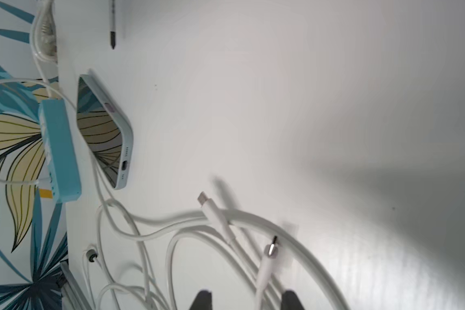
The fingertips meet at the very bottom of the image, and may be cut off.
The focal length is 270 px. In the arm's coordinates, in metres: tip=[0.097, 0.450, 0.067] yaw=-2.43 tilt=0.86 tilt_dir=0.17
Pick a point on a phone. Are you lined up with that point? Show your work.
Phone: pixel (105, 129)
Going straight down, the gripper lands at: (325, 254)
Gap right in the picture: about -0.258 m
Gap up in the picture: about 0.056 m
Picture right, in the arm's axes = (cos(yaw), sin(yaw)) = (cos(-2.43), sin(-2.43)) = (-0.757, -0.653)
Picture up, in the arm's axes = (-sin(yaw), cos(yaw)) = (0.653, -0.757)
Move = gap right * picture right + gap up * picture up = -0.258 * (-0.757, -0.653) + 0.056 * (0.653, -0.757) = (0.232, 0.126) m
Target = tip + move = (0.097, 0.450) + (0.232, 0.126) = (0.329, 0.576) m
Length of the move = sqrt(0.232^2 + 0.126^2) = 0.264 m
Lined up (within 0.02 m)? 0.264 >= 0.02, so no
